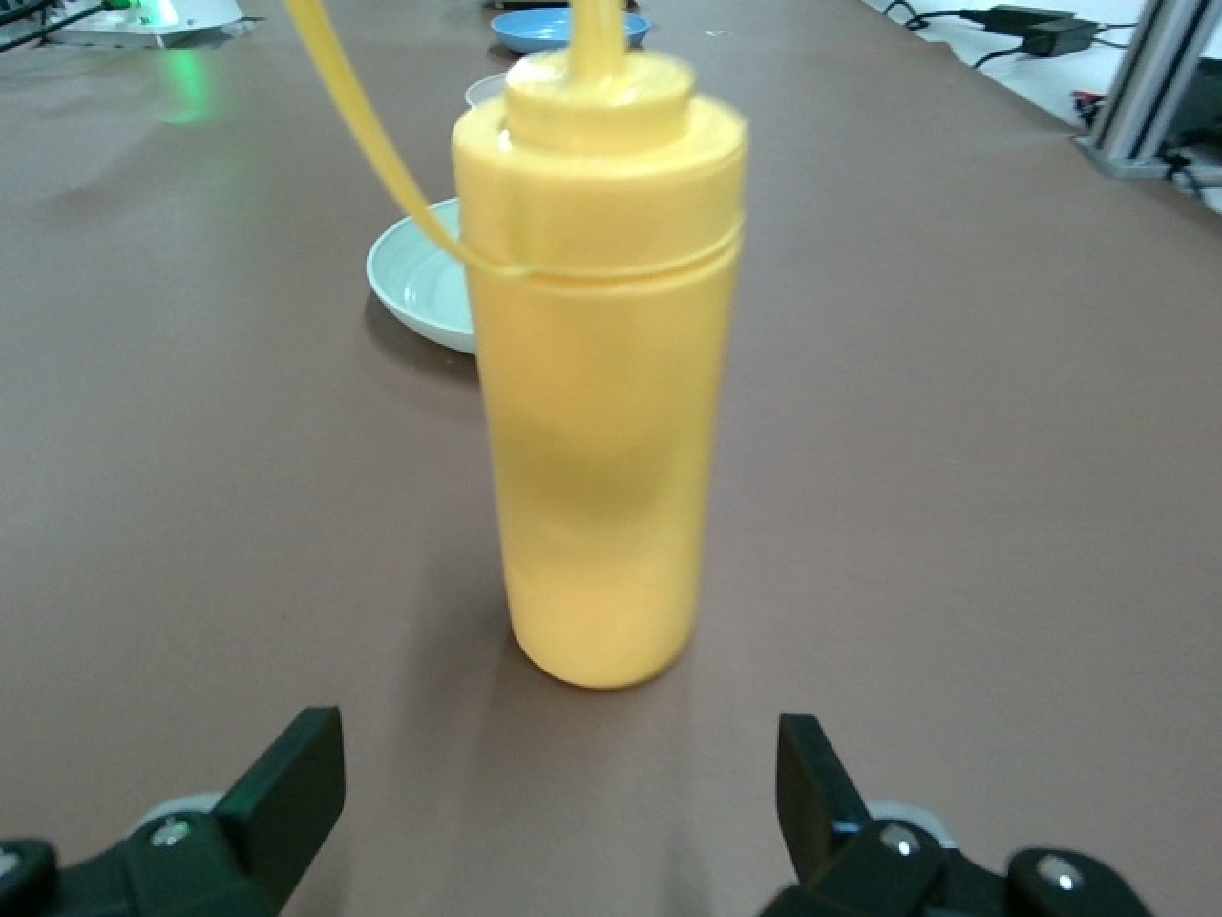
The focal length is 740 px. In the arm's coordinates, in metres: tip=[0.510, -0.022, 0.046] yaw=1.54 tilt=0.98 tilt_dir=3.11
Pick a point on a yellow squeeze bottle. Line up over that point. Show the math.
Yellow squeeze bottle: at (600, 172)
Going straight down, the gripper lands at: (577, 840)
Error right in the picture ~ 0.010 m
Error up in the picture ~ 0.047 m
Picture right, in the arm's axes = (cos(yaw), sin(yaw)) = (cos(1.54), sin(1.54)) = (0.031, 1.000)
Picture up, in the arm's axes = (-sin(yaw), cos(yaw)) = (-1.000, 0.031)
Move = error right * picture right + error up * picture up = 0.010 * (0.031, 1.000) + 0.047 * (-1.000, 0.031) = (-0.047, 0.011) m
Goal = tip + move = (0.510, -0.022) + (-0.047, 0.011) = (0.463, -0.011) m
Length of the move = sqrt((-0.047)**2 + 0.011**2) = 0.048 m
Lined up to begin with (within 0.02 m)? 0.048 >= 0.02, so no
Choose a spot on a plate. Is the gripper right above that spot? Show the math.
Plate: at (417, 281)
Going straight down, the gripper lands at: (577, 840)
Error right in the picture ~ -0.098 m
Error up in the picture ~ 0.305 m
Picture right, in the arm's axes = (cos(yaw), sin(yaw)) = (cos(1.54), sin(1.54)) = (0.031, 1.000)
Picture up, in the arm's axes = (-sin(yaw), cos(yaw)) = (-1.000, 0.031)
Move = error right * picture right + error up * picture up = -0.098 * (0.031, 1.000) + 0.305 * (-1.000, 0.031) = (-0.308, -0.089) m
Goal = tip + move = (0.510, -0.022) + (-0.308, -0.089) = (0.202, -0.111) m
Length of the move = sqrt((-0.308)**2 + (-0.089)**2) = 0.321 m
Lined up (within 0.02 m)? 0.321 >= 0.02, so no
